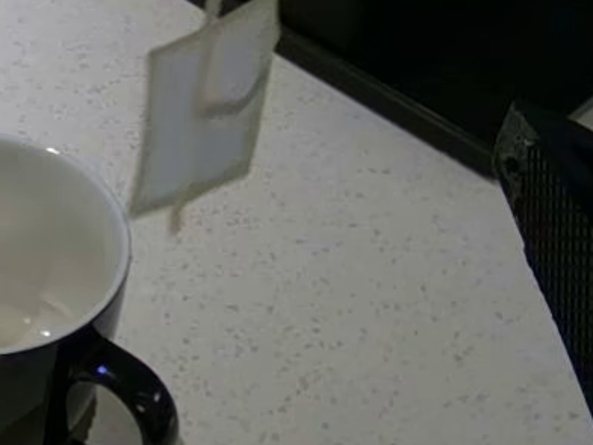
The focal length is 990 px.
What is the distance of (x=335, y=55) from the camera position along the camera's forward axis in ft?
1.726

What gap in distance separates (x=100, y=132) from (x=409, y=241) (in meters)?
0.150

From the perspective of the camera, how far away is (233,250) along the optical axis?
432 millimetres

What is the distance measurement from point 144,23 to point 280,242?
172mm

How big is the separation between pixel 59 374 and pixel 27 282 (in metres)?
0.035

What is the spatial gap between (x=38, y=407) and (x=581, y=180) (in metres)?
0.199

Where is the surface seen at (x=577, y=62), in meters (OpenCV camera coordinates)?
(0.146, -0.087, 0.579)

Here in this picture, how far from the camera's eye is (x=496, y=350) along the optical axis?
43.0cm

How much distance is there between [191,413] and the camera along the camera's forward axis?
36.8 cm

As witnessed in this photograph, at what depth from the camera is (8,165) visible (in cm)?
31.0

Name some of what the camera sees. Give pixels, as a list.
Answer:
- tea bag (206, 99)

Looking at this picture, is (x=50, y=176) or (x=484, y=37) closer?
(x=50, y=176)

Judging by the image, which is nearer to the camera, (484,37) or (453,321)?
(453,321)

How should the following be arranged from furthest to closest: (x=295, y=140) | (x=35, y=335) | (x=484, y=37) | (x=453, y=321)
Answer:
(x=484, y=37)
(x=295, y=140)
(x=453, y=321)
(x=35, y=335)

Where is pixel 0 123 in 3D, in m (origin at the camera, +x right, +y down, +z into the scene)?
(-0.141, -0.048, 0.454)

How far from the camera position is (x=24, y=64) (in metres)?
0.491

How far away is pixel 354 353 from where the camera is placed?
1.341 ft

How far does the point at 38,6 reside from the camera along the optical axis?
529 mm
